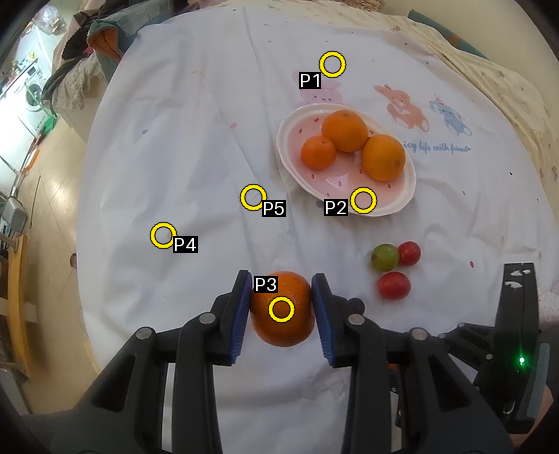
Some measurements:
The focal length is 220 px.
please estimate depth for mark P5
The range from the camera to mark P5 is 23 cm.
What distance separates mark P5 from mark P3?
The segment joining mark P5 and mark P3 has a length of 15 cm.
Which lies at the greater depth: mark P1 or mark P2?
For mark P1 versus mark P2, the deeper object is mark P1.
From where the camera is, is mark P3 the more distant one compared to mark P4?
No
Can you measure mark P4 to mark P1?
The straight-line distance between mark P4 and mark P1 is 47 cm.
